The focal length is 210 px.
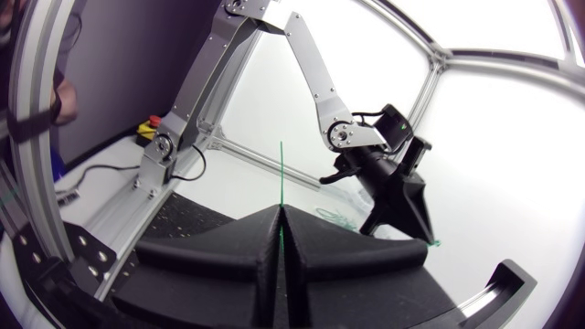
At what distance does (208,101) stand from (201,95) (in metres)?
0.408

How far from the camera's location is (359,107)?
75.9 centimetres

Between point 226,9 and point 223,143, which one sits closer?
point 226,9

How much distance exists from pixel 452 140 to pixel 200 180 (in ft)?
2.690

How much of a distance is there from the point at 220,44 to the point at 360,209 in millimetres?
828

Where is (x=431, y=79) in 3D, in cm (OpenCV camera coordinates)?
(63.4, -31.9, 68.4)

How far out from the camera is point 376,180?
0.859 feet

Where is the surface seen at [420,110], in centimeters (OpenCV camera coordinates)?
(57.7, -18.8, 73.3)

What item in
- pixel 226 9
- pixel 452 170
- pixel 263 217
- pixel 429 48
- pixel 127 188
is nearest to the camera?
pixel 263 217

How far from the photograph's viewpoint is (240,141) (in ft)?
2.562

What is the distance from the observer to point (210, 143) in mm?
702

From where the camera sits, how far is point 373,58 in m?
0.692

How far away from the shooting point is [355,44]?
26.48 inches

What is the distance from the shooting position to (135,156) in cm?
44.5

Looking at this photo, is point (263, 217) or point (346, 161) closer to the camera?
point (263, 217)

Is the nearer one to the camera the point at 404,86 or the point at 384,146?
the point at 384,146

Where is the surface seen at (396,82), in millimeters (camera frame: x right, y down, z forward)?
(459, -293, 727)

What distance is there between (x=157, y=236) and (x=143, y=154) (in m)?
0.151

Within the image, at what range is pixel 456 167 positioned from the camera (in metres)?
0.505

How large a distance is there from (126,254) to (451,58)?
1.133 meters

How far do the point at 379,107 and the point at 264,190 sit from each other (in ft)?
1.811

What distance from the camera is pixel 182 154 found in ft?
1.696

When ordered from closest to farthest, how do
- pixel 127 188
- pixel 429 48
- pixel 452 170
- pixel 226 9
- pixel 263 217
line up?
pixel 263 217, pixel 226 9, pixel 127 188, pixel 452 170, pixel 429 48
